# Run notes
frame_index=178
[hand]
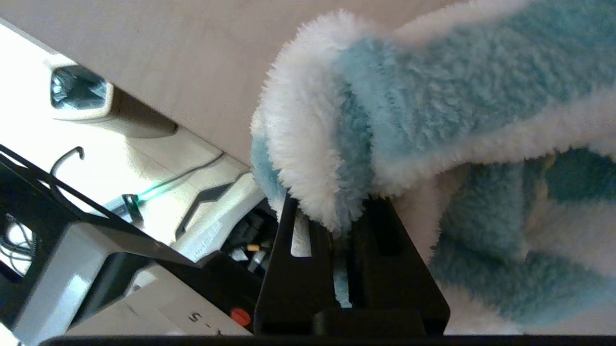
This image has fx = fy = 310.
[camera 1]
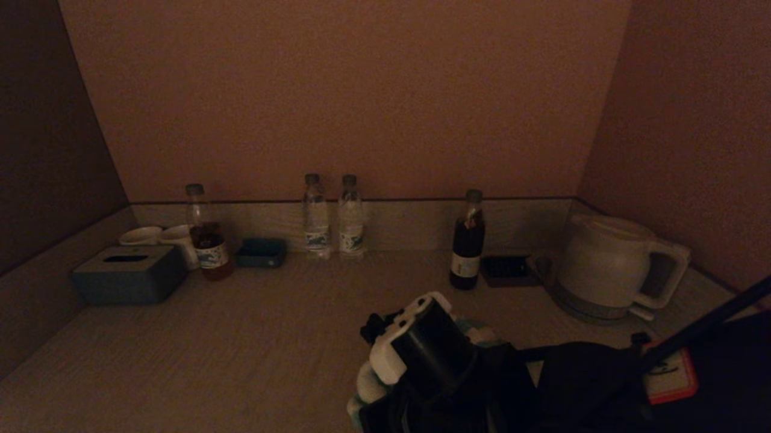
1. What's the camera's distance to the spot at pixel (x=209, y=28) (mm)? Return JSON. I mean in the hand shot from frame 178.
{"estimate_mm": 210}
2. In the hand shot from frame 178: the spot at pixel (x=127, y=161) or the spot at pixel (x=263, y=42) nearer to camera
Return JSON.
{"estimate": "spot at pixel (x=263, y=42)"}
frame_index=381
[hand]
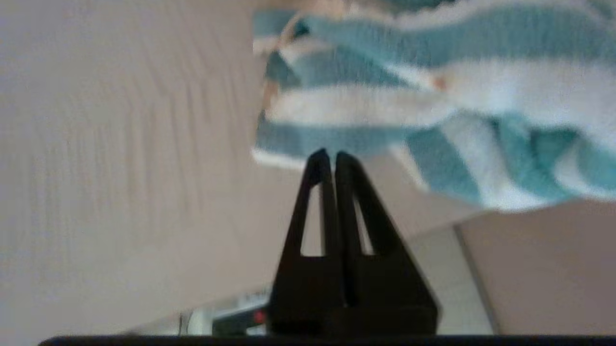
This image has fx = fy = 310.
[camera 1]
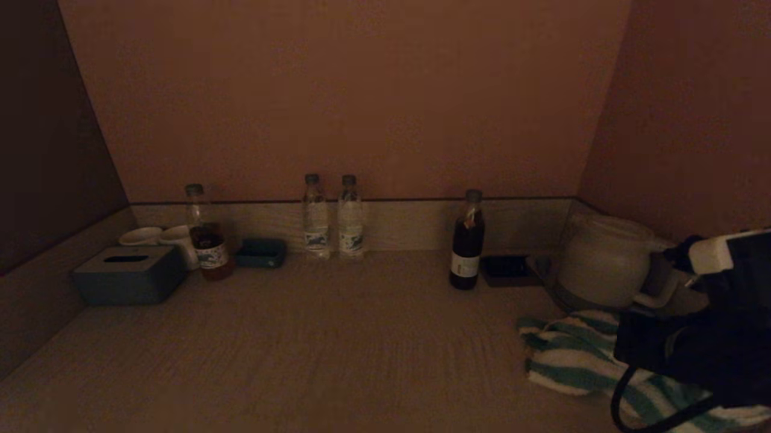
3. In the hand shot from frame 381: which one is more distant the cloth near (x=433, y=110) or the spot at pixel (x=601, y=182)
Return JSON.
{"estimate": "cloth near (x=433, y=110)"}
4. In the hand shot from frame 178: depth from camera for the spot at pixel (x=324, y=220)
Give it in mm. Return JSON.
{"estimate_mm": 96}
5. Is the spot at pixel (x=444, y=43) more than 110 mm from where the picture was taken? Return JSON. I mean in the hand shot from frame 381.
{"estimate": true}
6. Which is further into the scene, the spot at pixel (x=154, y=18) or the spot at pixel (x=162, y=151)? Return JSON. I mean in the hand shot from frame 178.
{"estimate": "spot at pixel (x=162, y=151)"}
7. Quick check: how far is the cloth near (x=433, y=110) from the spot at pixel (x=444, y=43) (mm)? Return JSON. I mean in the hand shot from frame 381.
{"estimate_mm": 47}
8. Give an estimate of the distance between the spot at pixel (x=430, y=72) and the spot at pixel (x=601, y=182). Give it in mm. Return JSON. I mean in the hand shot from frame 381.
{"estimate_mm": 116}
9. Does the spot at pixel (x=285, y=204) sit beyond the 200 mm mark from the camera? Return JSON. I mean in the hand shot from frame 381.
{"estimate": true}
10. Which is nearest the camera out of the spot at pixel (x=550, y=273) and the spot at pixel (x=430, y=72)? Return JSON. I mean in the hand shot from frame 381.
{"estimate": "spot at pixel (x=430, y=72)"}
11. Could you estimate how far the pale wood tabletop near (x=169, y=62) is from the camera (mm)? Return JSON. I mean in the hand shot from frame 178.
{"estimate_mm": 214}
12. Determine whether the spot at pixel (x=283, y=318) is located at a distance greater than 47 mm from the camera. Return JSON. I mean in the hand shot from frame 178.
{"estimate": true}
